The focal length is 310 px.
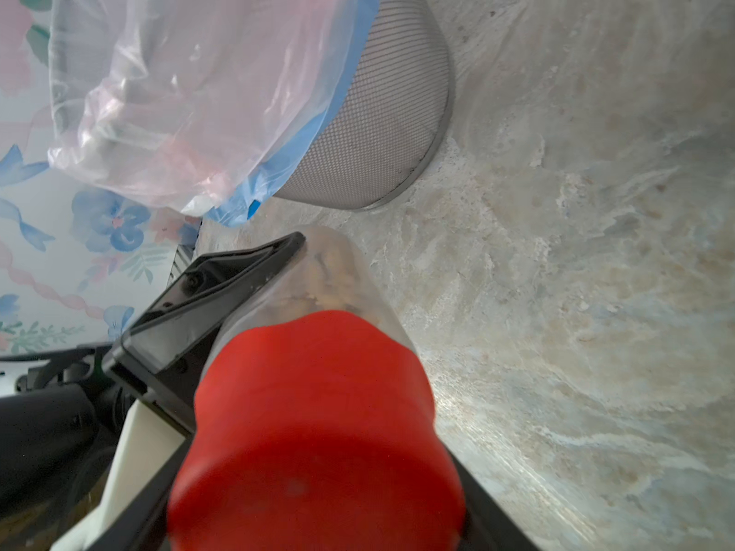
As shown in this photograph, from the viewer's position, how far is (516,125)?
30.1cm

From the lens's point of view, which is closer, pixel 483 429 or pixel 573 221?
pixel 573 221

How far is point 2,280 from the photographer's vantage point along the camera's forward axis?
446 mm

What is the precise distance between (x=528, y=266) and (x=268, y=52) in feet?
0.836

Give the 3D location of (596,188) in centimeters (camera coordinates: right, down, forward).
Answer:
(17.4, -6.3, 27.1)

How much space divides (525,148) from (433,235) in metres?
0.104

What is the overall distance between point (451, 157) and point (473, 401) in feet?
0.740

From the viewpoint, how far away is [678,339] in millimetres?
246

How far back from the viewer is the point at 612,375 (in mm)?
263

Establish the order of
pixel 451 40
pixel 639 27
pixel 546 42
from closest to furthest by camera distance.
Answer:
pixel 639 27, pixel 546 42, pixel 451 40

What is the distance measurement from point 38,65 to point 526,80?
24.81 inches

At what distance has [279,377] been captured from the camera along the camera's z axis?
0.062m

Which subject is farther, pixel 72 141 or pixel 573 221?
pixel 573 221

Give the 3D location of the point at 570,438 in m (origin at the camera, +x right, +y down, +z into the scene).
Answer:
(0.158, 0.121, 0.275)

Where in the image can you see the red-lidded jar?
[342,282]

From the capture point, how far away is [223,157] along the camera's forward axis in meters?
0.169

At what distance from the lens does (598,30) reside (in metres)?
0.274

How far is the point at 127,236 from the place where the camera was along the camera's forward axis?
56.9cm
